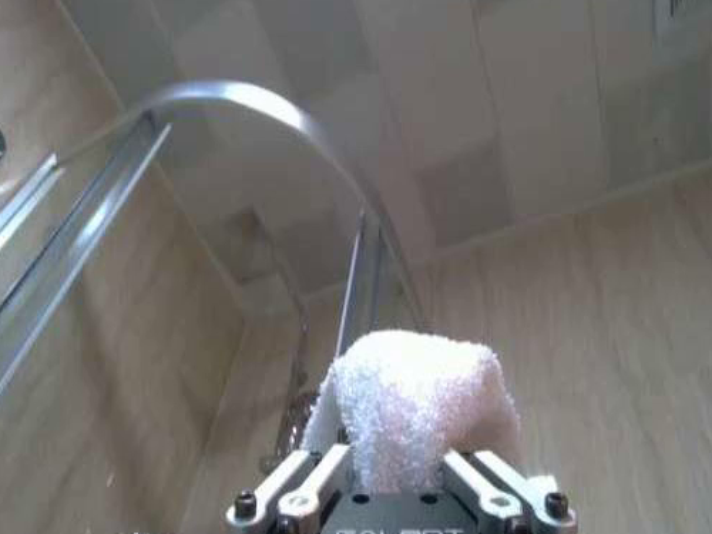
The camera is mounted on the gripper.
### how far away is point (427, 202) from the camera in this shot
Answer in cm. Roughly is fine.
165 cm

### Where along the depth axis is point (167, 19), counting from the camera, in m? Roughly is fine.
1.50 m

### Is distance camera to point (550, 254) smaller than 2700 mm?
yes

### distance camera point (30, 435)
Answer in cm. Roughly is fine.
118 cm

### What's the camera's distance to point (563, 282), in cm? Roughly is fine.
143 cm

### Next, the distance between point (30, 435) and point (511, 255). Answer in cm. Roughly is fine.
148 cm

